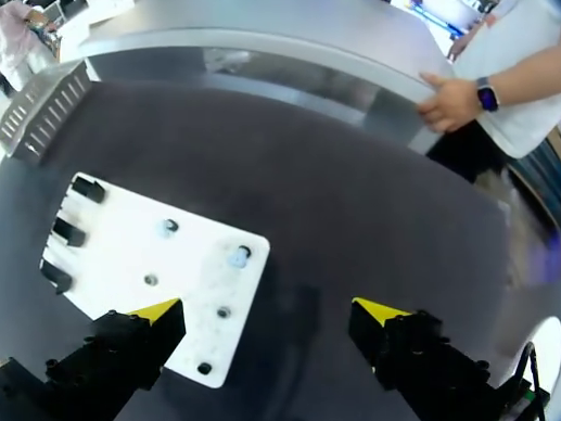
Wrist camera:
Distance of the spot at pixel (415, 75) from the lens? (in m) Round it. Reply in plain English.
Depth: 0.33 m.

is the spot at pixel (111, 65) closer than 0.3 m to the camera
no

ok so the spot at pixel (192, 326) and the spot at pixel (240, 147), which one is further away from the camera in this shot
Reply in plain English.
The spot at pixel (240, 147) is further away.

Depth reading at the spot at pixel (224, 256)? (in m) Round it. Reply in plain English.
Roughly 0.21 m.

